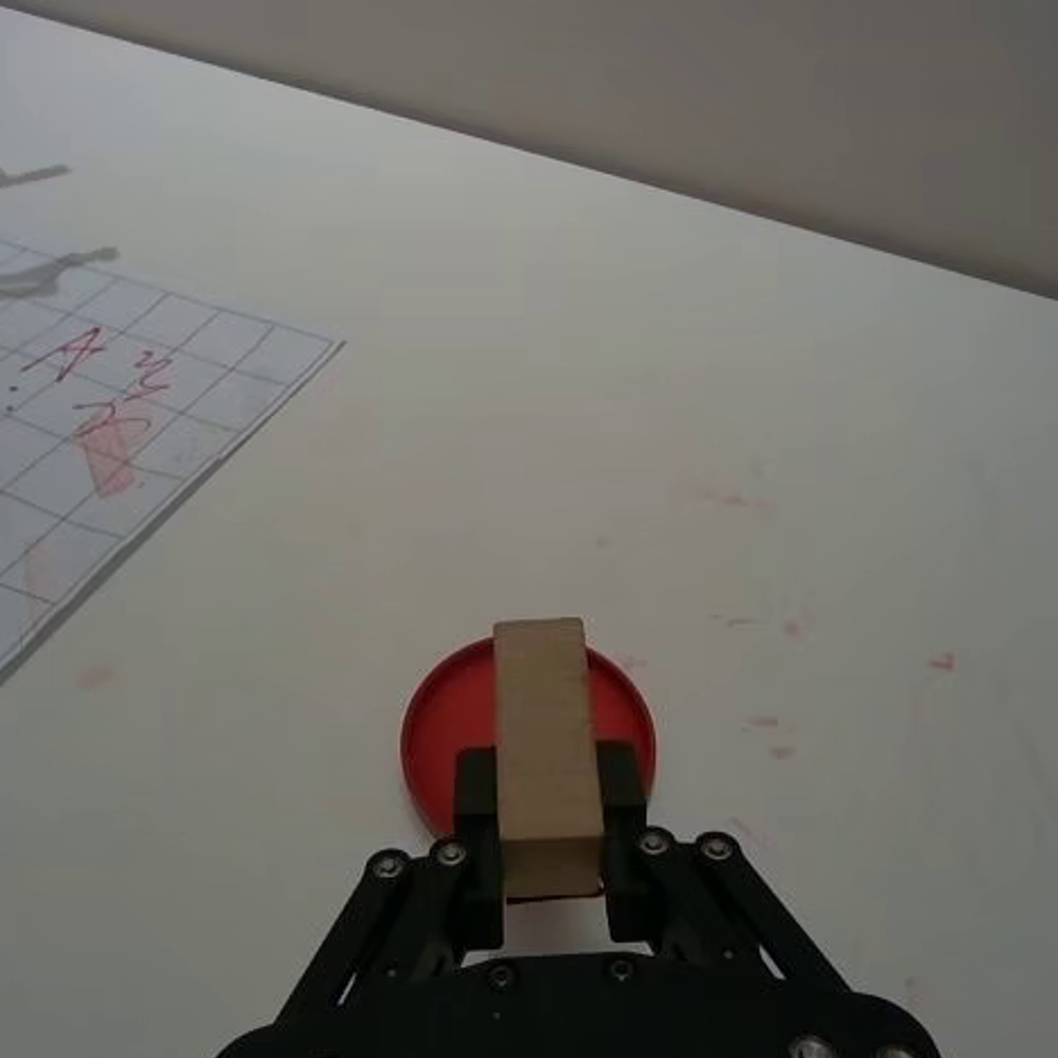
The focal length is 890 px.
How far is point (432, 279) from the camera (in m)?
0.379
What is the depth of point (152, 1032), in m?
0.196
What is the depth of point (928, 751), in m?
0.246
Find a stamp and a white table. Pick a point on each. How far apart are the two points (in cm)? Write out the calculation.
Stamp: at (545, 758), depth ≈ 16.1 cm
White table: at (889, 428), depth ≈ 32.9 cm
Gap in the image plane ≈ 15.4 cm
Depth gap = 32.9 - 16.1 = 16.8 cm
Straight-line distance = sqrt(gap in the image plane^2 + depth gap^2) = sqrt(15.4^2 + 16.8^2) = 22.8 cm
